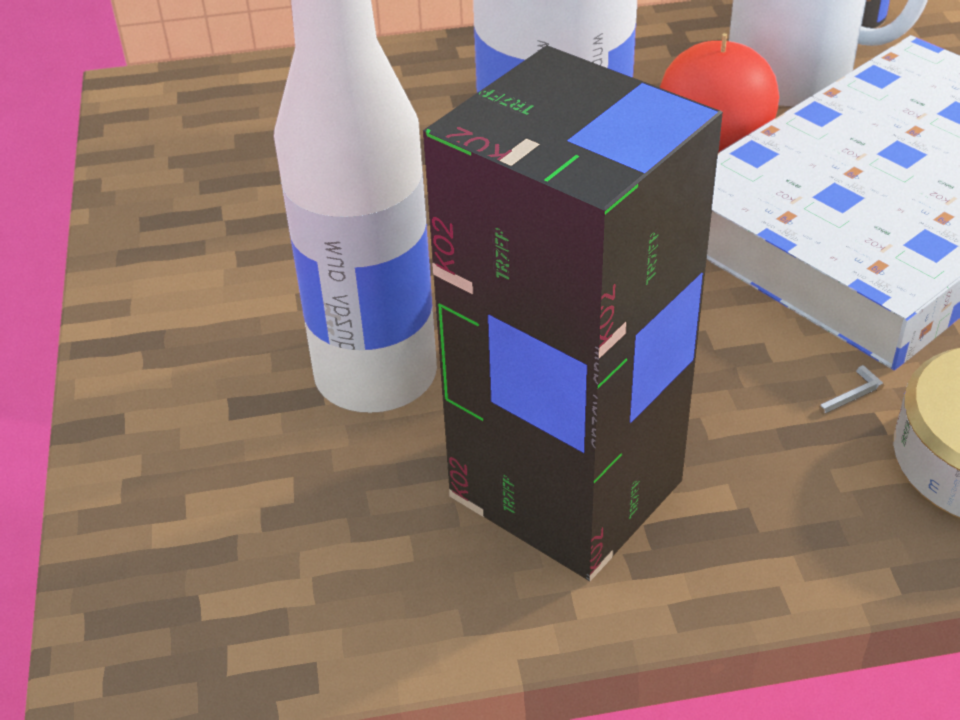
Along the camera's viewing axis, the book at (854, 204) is 26.3 inches out.
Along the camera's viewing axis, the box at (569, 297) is 17.6 inches out.
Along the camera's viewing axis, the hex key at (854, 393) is 24.1 inches out.
